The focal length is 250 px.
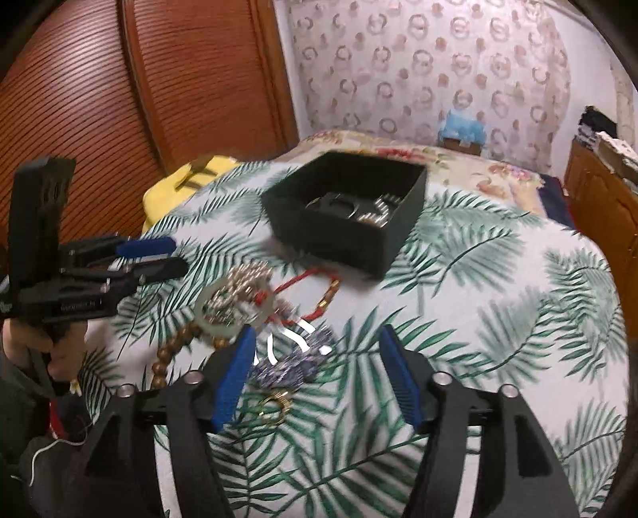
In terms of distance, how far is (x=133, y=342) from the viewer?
191 mm

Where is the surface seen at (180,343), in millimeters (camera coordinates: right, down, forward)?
(-118, 64, 181)

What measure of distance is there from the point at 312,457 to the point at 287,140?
149.6 centimetres

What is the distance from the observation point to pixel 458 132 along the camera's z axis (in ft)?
4.647

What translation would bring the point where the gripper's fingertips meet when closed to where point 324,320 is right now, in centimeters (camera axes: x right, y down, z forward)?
(0.4, 0.3, 5.7)

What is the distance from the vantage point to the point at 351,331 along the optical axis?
0.175 m

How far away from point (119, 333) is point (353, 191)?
1.094 ft

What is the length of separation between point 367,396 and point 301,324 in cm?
7.4

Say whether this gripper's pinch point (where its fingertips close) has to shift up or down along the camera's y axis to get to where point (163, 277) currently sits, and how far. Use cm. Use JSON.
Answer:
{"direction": "up", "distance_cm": 3.1}

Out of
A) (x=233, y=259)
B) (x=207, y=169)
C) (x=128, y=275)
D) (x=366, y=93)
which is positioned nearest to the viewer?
(x=128, y=275)

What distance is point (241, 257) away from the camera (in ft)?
0.835

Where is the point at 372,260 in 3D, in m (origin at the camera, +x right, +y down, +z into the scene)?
(0.043, -0.007, 0.192)

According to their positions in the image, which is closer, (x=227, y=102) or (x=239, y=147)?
(x=227, y=102)

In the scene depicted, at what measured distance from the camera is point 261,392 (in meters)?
0.151

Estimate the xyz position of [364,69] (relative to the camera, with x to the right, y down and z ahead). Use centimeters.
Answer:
(37.6, -161.5, 146.7)

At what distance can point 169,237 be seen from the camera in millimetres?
201

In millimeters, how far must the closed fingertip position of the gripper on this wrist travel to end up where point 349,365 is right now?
45

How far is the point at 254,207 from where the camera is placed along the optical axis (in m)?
0.328

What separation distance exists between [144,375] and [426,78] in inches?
85.14

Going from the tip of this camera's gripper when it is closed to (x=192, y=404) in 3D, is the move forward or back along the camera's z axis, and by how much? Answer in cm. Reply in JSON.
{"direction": "back", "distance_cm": 6.8}

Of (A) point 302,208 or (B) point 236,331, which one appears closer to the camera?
(B) point 236,331

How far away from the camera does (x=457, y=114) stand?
4.575 ft

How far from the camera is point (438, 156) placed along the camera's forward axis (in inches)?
40.36

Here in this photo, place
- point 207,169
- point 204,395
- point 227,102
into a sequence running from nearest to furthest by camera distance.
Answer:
point 204,395
point 207,169
point 227,102

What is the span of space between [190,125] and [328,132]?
82.6cm

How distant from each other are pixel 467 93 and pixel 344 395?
6.873ft

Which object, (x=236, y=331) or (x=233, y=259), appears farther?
(x=233, y=259)
